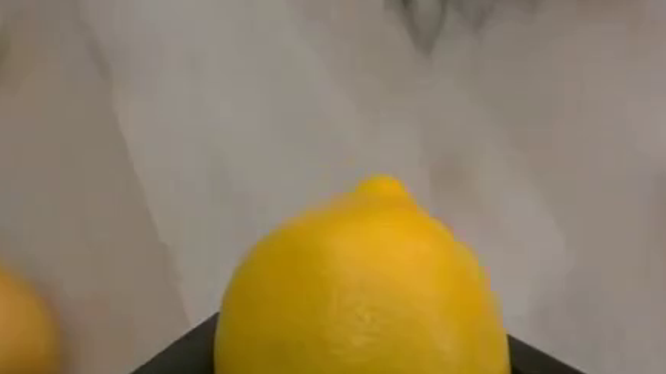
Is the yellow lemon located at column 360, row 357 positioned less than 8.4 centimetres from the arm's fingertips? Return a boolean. true
